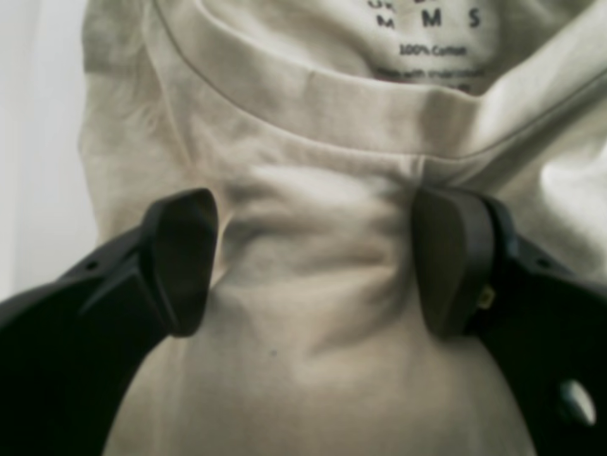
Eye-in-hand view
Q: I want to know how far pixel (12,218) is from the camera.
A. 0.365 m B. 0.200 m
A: B
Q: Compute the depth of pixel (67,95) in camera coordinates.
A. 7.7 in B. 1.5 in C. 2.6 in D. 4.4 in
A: A
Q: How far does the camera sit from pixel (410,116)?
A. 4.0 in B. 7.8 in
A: A
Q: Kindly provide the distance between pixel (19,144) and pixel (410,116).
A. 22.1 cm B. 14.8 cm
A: A
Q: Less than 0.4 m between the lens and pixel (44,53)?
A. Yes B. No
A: A
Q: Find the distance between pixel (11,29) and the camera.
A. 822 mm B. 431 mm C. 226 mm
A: C
